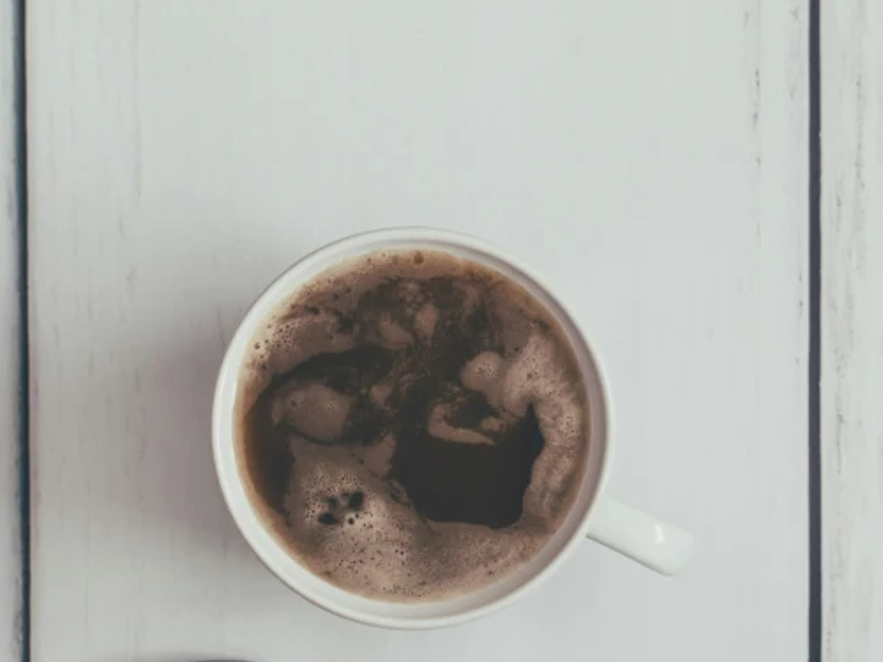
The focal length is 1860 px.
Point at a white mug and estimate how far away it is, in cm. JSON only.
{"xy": [546, 560], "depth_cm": 39.1}
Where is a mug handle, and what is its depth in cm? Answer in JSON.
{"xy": [640, 537], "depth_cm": 39.9}
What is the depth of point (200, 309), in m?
0.436
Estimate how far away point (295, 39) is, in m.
0.439
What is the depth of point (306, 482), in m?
0.403
